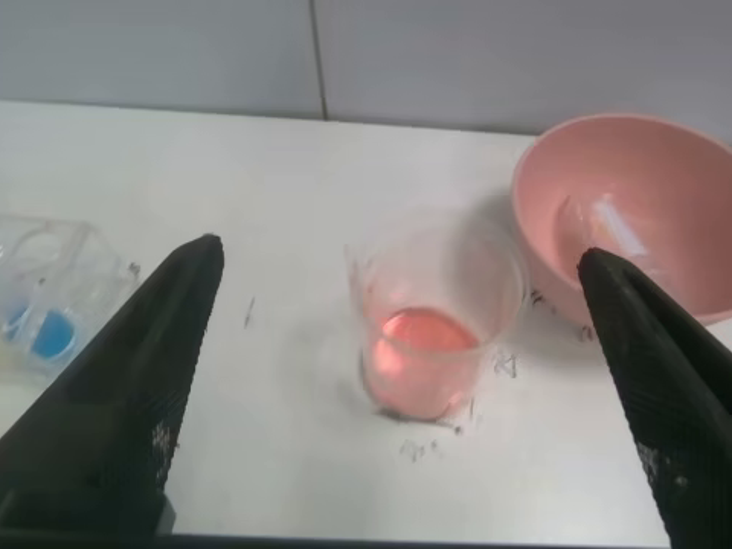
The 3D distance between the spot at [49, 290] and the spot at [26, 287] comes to 0.04 m.
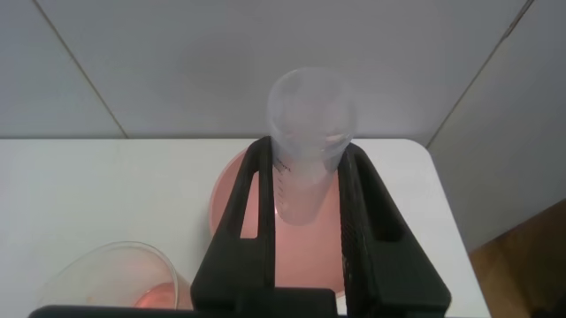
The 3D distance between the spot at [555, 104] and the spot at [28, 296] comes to 0.59 m.
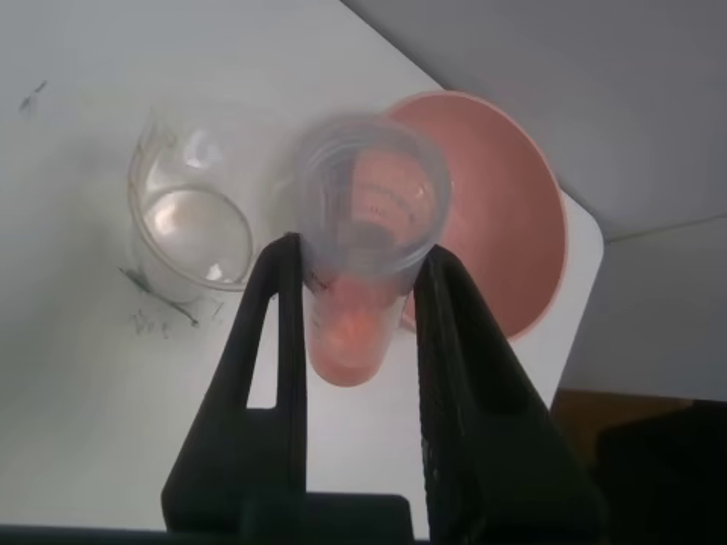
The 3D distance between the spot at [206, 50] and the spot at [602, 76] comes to 0.25 m.
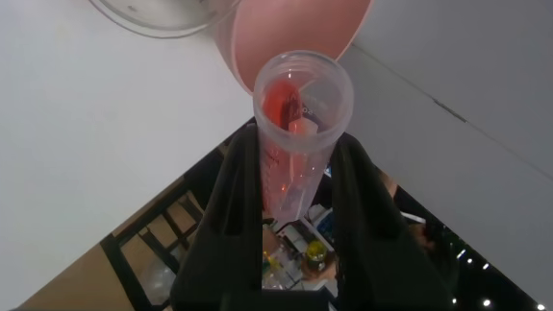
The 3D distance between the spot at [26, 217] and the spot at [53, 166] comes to 0.06 m.
